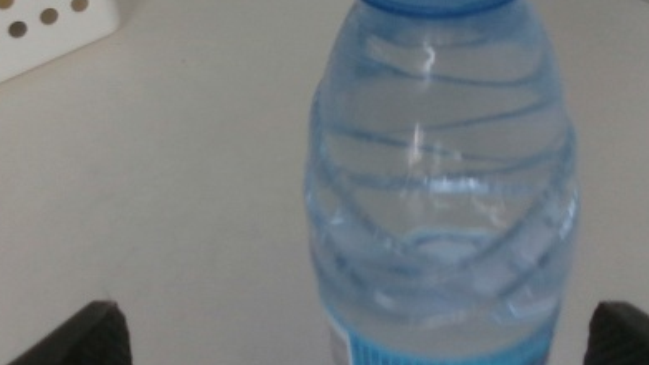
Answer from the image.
the point at column 312, row 241 distance from lens ... 27.6 centimeters.
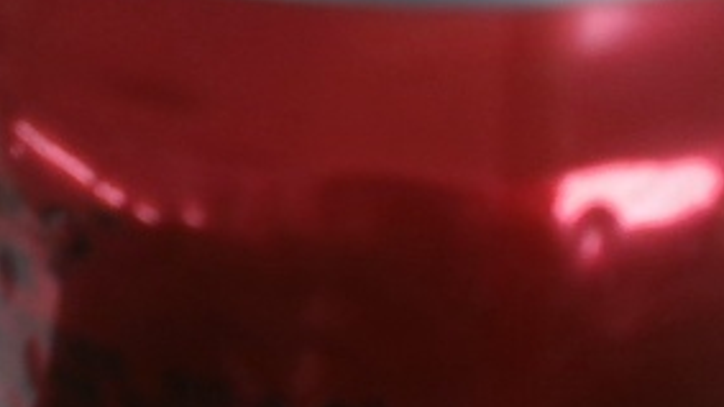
the red can at column 402, row 241 distance from lens ... 15.0 centimeters.
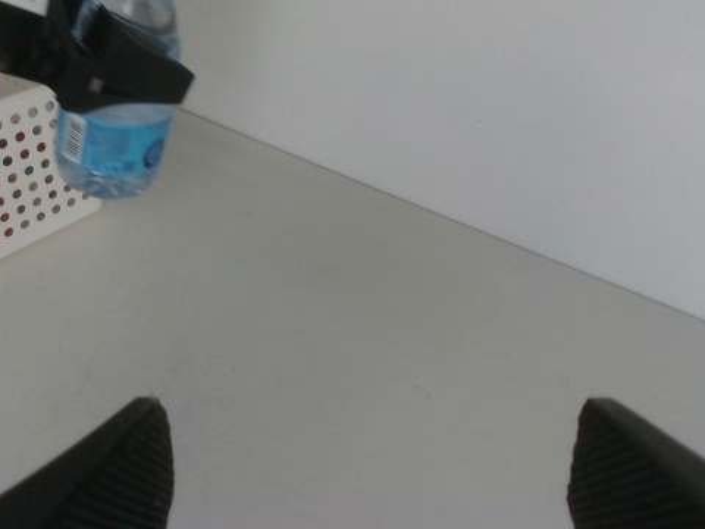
the bottle at column 112, row 140 distance from lens ... 35.2 centimeters.
